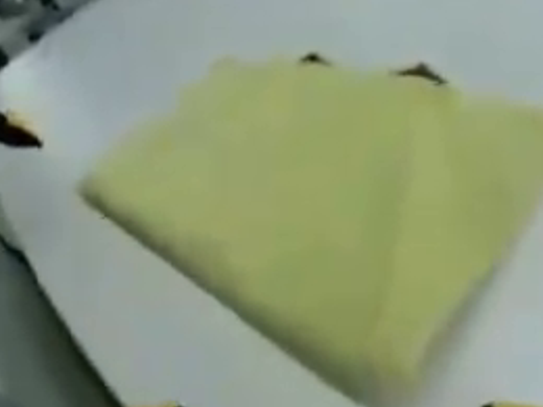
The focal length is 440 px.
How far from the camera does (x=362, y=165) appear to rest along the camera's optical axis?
0.867 ft

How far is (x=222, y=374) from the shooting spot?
0.700 ft

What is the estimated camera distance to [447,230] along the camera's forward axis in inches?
7.93

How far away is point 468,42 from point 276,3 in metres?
0.341

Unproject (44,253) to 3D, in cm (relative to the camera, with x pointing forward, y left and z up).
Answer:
(36.9, 21.0, -4.4)

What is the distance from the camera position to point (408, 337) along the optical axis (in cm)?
16.5

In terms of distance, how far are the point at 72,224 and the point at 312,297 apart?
0.271m

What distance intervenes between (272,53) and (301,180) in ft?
0.790

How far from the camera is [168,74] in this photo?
0.546 metres

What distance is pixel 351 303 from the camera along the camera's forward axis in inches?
7.50

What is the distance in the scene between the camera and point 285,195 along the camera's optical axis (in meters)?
0.270

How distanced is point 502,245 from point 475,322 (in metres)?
0.039

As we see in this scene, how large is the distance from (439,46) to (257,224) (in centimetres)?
23.3

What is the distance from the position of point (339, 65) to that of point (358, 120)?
0.333ft

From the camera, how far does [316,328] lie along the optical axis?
191 mm

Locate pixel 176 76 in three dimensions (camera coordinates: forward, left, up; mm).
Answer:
(531, 121, 158)

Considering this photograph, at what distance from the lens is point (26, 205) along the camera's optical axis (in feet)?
1.509

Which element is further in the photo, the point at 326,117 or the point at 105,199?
the point at 105,199

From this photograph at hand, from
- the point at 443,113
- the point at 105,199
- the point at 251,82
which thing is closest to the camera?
the point at 443,113

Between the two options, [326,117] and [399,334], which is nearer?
[399,334]

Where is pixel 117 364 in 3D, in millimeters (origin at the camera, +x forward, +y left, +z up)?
(246, 95, -95)

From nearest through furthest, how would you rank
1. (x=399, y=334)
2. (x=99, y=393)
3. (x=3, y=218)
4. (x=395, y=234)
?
1. (x=399, y=334)
2. (x=395, y=234)
3. (x=99, y=393)
4. (x=3, y=218)
